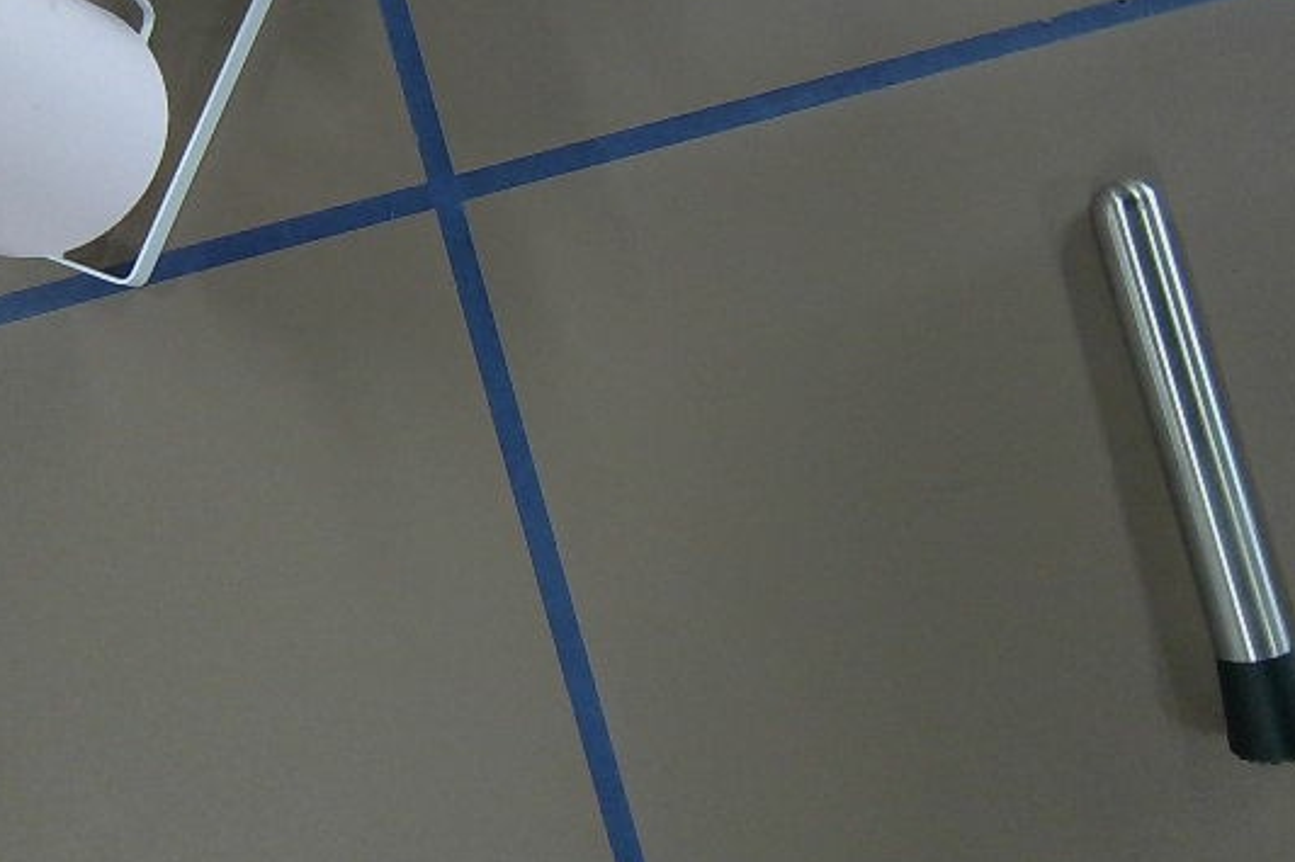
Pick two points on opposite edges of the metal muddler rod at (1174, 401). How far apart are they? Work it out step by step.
Actual size ≈ 20.7 cm
Edge pixels: (1108, 187), (1284, 758)
Apparent size = √((1284 - 1108)² + (758 - 187)²) = 598 px
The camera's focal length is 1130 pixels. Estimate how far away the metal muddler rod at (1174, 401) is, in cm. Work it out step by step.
Depth = focal length · actual size / apparent size = 1130 · 20.7 / 598 = 39.1 cm
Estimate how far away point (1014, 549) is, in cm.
41.1
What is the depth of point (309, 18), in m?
0.409
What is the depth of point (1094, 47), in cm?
42.8
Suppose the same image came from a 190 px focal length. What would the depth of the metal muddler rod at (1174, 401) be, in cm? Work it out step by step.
Depth = focal length · actual size / apparent size = 190 · 20.7 / 598 = 6.6 cm
